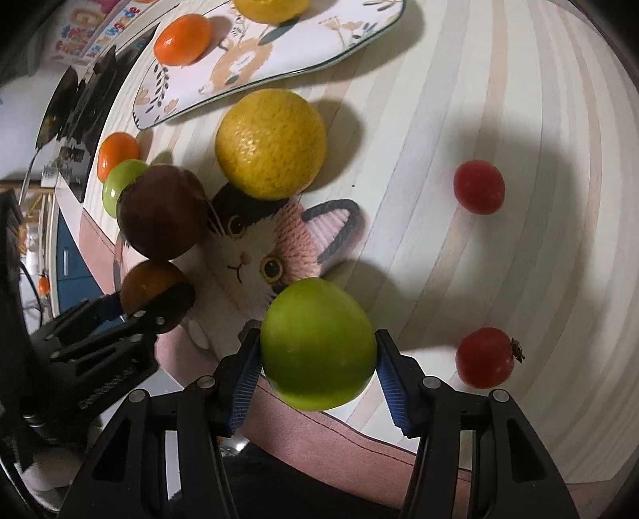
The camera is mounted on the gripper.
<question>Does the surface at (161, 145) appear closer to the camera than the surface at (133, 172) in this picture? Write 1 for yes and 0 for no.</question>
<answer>0</answer>
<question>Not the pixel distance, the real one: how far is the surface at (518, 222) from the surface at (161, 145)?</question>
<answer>29.5 centimeters.</answer>
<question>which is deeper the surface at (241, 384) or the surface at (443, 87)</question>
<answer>The surface at (443, 87).</answer>
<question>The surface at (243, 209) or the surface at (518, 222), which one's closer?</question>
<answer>The surface at (518, 222).</answer>
